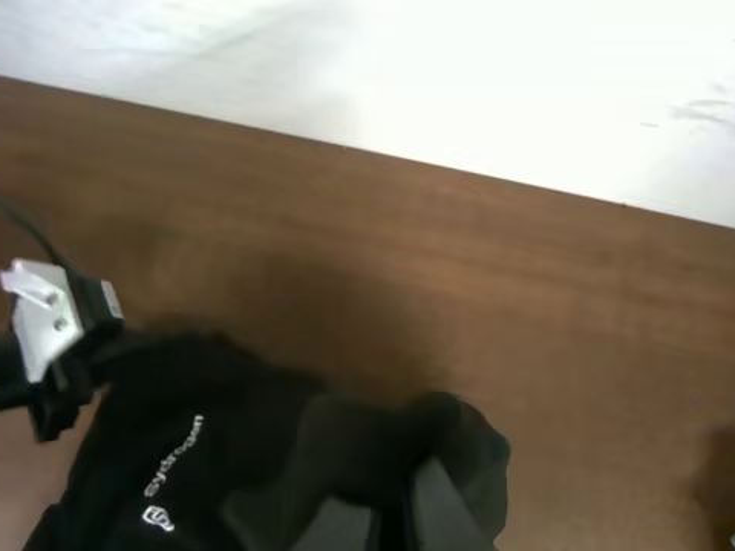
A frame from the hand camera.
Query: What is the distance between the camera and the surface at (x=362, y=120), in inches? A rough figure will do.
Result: 21 inches
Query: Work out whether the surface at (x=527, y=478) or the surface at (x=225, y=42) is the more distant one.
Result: the surface at (x=225, y=42)
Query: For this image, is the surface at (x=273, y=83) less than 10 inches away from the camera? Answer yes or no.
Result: no
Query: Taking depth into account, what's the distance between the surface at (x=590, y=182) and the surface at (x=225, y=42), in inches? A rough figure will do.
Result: 15 inches
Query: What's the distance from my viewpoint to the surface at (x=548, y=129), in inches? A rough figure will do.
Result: 18 inches
